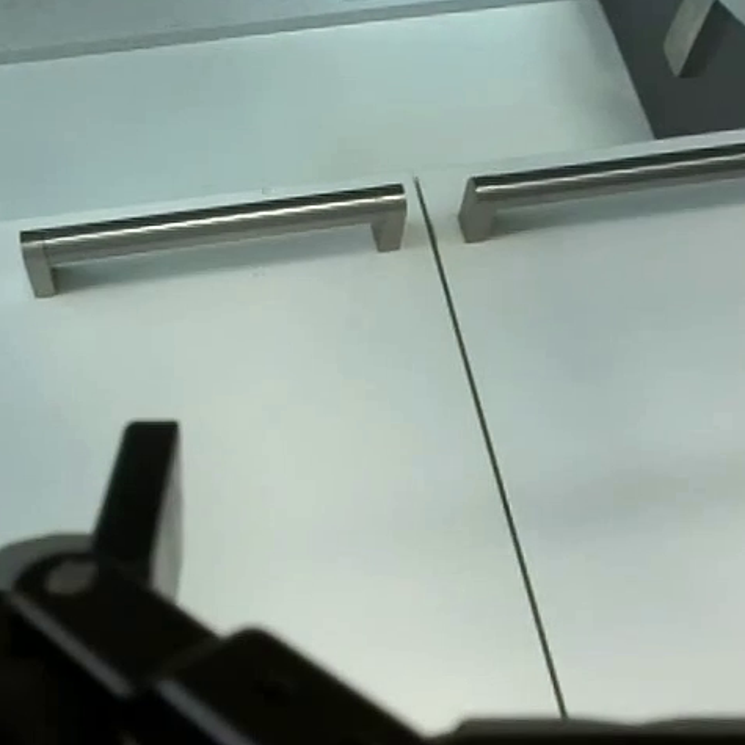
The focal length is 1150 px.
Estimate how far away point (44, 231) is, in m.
0.527
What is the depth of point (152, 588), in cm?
12.6
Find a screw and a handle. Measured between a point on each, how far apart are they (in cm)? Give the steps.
Screw: pixel (69, 579), depth ~ 11.5 cm
Handle: pixel (363, 206), depth ~ 53.3 cm
Offset across the image ~ 10.8 cm
Depth offset = 53.3 - 11.5 = 41.8 cm
Straight-line distance = sqrt(offset across the image**2 + depth offset**2) = sqrt(10.8**2 + 41.8**2) = 43.2 cm
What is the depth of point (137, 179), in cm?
96.3
